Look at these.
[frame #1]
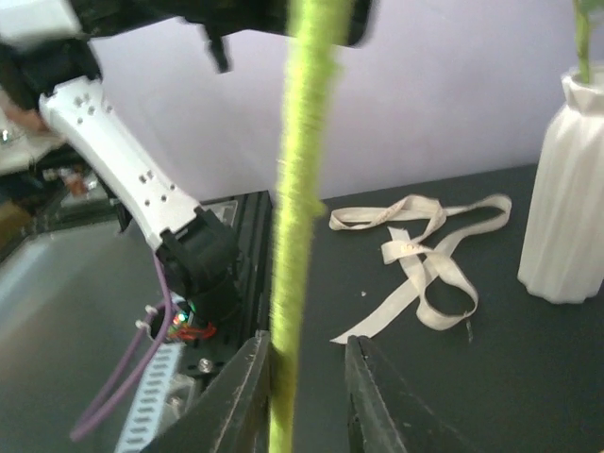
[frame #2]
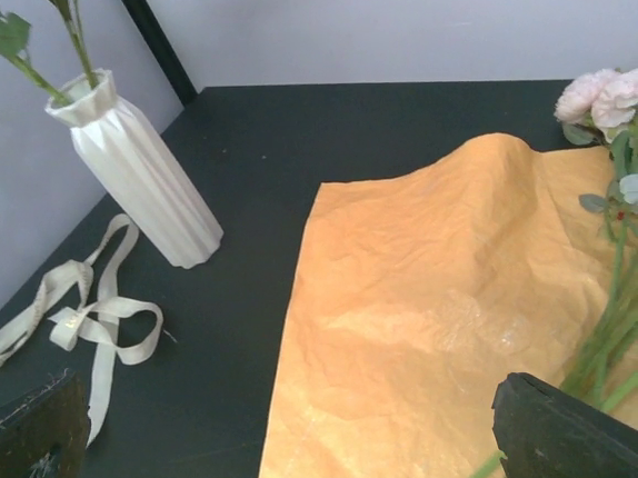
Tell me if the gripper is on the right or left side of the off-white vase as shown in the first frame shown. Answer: left
